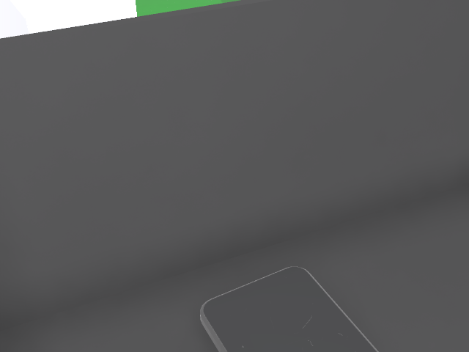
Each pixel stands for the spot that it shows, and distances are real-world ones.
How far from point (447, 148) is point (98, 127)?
247 mm

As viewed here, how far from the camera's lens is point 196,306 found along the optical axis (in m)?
0.336

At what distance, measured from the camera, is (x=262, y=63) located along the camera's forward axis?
0.963 feet

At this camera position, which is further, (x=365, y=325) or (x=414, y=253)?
(x=414, y=253)

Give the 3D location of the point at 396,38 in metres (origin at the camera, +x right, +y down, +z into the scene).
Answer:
(0.093, -0.078, 0.321)

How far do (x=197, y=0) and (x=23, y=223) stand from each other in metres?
2.955

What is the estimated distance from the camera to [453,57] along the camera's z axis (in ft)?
1.142

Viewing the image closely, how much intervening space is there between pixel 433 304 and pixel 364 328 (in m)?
0.048

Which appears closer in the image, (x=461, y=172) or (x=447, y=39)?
(x=447, y=39)

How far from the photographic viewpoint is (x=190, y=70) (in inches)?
10.97

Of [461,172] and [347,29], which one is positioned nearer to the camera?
[347,29]

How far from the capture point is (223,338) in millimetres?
307

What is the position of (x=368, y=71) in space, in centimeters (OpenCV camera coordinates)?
(7.7, -6.0, 32.6)

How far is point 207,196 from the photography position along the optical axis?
329 mm

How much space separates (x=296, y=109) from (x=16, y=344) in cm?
20.5

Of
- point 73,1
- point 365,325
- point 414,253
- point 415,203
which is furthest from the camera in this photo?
point 73,1

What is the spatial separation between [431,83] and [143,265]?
21.1 cm

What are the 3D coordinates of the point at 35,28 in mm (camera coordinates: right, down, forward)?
(-509, -376, 1441)

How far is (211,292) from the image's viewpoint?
1.129 ft

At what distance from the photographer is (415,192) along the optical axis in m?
0.409

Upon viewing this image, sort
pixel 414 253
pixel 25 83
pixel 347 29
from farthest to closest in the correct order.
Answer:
pixel 414 253, pixel 347 29, pixel 25 83

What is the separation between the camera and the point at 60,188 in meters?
0.286

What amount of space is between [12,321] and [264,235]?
160 mm
